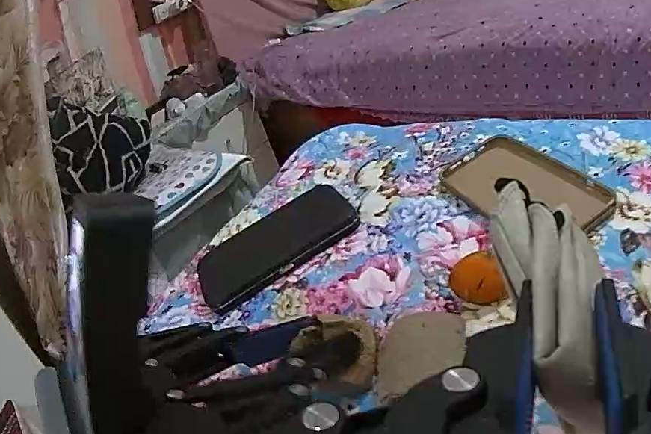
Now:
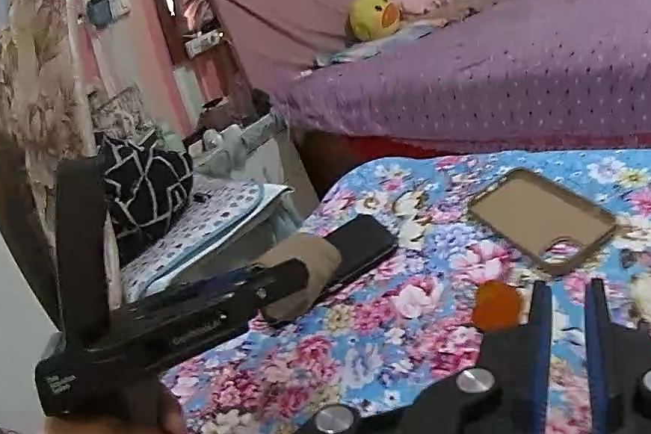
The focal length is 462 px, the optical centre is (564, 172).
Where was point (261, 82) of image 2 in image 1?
[229, 50]
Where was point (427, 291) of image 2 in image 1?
[392, 275]
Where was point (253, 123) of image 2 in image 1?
[218, 92]
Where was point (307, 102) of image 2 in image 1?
[274, 71]
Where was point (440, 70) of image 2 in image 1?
[413, 39]
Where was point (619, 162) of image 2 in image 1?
[613, 133]
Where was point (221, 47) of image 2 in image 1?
[189, 13]
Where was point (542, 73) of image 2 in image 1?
[520, 45]
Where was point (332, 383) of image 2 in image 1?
hidden
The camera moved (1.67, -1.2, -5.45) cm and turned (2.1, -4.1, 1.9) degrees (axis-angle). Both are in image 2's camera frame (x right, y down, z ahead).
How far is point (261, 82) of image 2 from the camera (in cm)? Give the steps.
Match in image 1: (229, 50)
Lens distortion: too large to triangulate
Depth by eye ~ 143.1 cm
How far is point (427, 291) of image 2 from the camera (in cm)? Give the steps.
Match in image 1: (392, 275)
Lens distortion: too large to triangulate
Depth by eye ~ 35.6 cm
